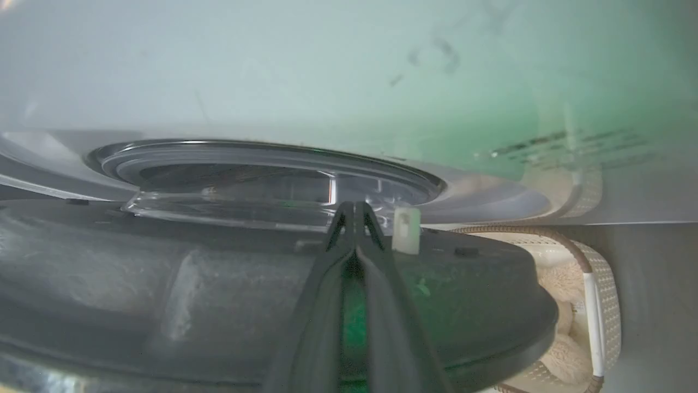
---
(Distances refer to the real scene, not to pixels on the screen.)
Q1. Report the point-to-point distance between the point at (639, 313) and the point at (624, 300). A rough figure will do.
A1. 1 inch

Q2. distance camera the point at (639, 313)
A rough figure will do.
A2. 14 inches

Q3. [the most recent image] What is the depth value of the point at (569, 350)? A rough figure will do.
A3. 14 inches

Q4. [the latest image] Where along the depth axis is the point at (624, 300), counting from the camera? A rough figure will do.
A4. 15 inches

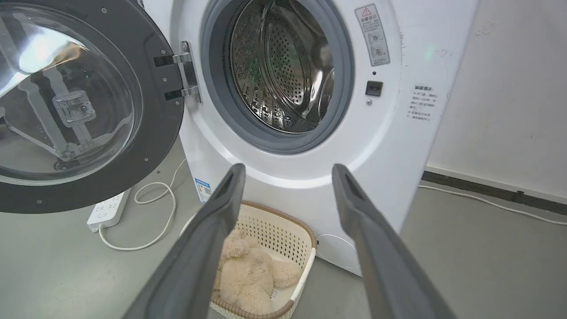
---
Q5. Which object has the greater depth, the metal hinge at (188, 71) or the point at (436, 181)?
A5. the point at (436, 181)

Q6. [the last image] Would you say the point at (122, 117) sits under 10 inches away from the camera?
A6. no

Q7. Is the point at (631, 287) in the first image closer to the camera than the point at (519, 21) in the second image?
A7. yes

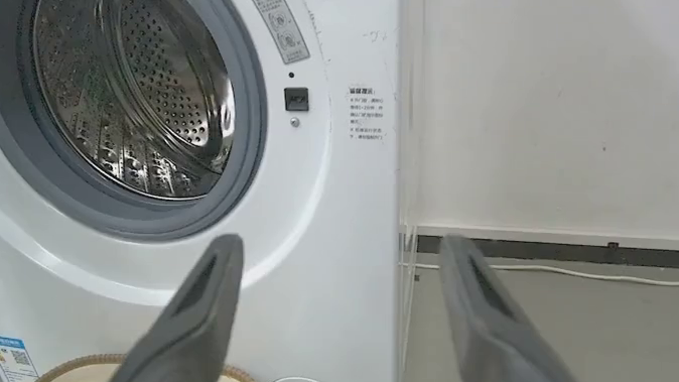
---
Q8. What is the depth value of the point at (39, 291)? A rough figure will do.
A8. 25 inches

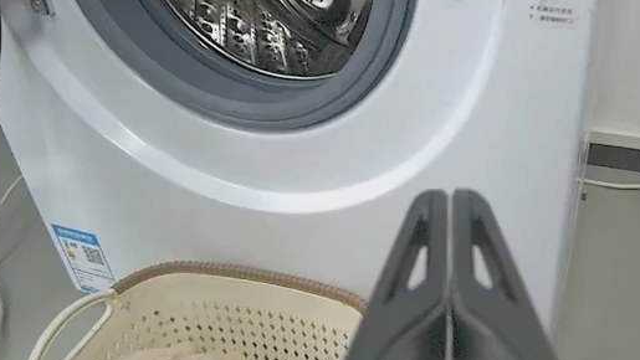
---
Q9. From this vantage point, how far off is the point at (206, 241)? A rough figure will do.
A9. 27 inches

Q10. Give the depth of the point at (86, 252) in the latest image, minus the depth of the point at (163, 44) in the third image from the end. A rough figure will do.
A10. 14 inches

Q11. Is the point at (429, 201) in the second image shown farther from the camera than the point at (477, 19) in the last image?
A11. yes

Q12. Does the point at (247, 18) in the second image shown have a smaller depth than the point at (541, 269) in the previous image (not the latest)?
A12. yes

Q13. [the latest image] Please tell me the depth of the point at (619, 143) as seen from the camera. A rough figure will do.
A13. 38 inches

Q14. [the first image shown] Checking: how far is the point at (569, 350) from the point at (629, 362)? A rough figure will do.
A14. 4 inches

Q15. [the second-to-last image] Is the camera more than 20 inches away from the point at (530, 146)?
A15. yes

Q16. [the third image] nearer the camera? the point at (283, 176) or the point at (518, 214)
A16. the point at (283, 176)

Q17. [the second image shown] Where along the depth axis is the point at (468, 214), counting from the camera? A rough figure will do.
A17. 29 inches

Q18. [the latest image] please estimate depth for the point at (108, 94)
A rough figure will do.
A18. 26 inches

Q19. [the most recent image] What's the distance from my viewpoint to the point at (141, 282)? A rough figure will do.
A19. 27 inches

